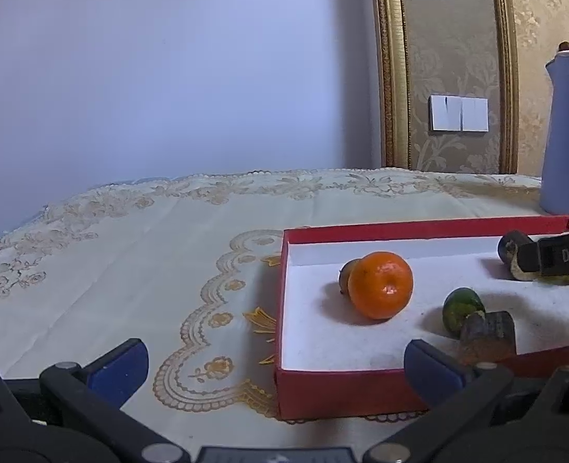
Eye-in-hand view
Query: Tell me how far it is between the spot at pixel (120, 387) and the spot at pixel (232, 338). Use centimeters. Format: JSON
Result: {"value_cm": 15.0}
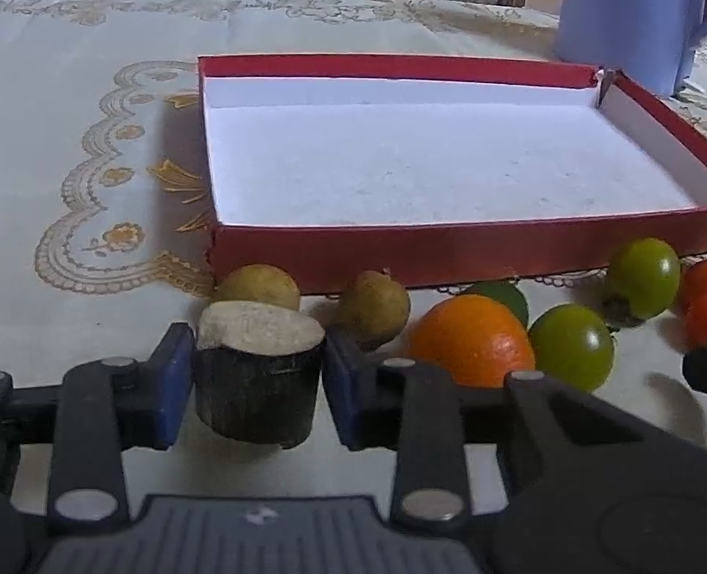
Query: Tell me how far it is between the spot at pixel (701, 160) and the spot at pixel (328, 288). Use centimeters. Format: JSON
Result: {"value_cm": 28.6}
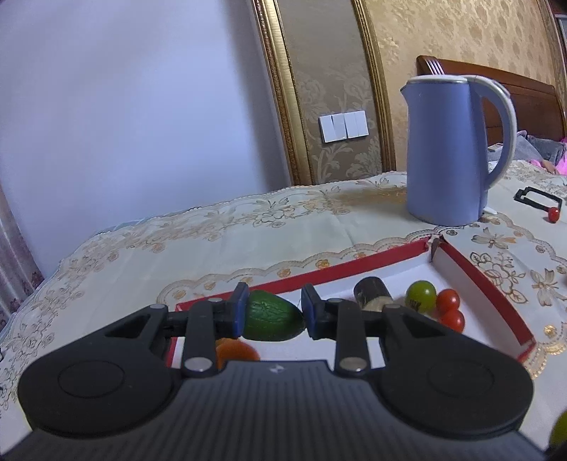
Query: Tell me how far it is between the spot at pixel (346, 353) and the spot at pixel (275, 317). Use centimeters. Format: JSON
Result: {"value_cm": 7.1}
